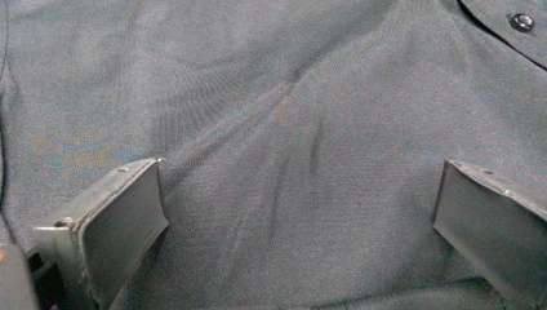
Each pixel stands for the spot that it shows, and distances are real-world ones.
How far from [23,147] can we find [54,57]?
45 millimetres

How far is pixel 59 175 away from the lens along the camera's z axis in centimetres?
10.5

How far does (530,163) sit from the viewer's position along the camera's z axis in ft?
0.350

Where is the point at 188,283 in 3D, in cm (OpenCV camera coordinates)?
(-2.8, 4.3, 9.3)

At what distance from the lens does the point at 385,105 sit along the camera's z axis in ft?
0.383

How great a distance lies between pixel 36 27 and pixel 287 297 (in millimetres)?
169

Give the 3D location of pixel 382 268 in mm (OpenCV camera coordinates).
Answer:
(37, 39, 96)

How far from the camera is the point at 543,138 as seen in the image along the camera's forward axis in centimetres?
11.1

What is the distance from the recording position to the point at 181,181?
10.5cm

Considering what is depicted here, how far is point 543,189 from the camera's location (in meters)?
0.104

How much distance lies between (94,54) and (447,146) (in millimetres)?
156

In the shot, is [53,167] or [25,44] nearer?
[53,167]

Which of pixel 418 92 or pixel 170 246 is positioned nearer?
pixel 170 246

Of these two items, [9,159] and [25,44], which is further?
[25,44]

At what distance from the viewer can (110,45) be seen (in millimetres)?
128

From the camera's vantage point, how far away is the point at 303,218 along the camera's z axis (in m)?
0.103

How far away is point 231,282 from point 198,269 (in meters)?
0.012

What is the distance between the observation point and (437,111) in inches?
4.64

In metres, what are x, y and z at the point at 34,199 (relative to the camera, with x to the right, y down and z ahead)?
(-0.087, 0.016, 0.102)

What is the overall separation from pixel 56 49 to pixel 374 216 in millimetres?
156

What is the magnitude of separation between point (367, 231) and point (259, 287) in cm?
4.2
